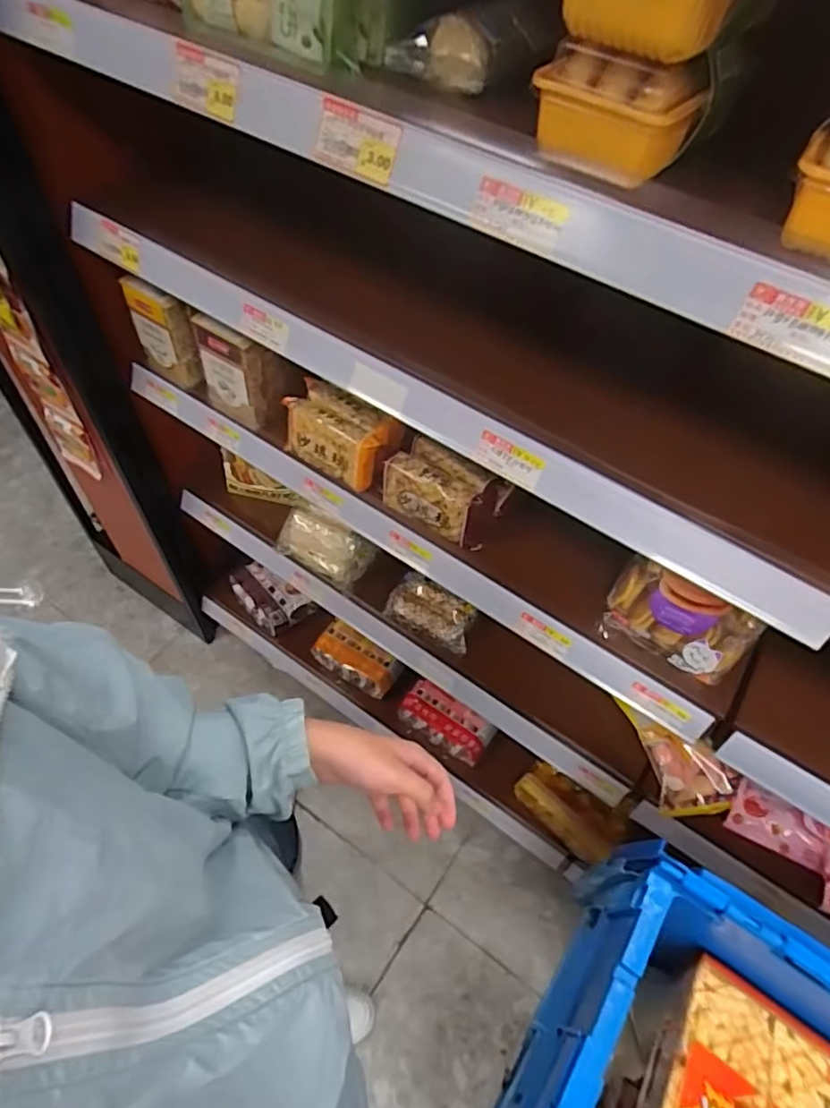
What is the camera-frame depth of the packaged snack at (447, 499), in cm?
74.8
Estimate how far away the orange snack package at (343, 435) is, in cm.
79.1
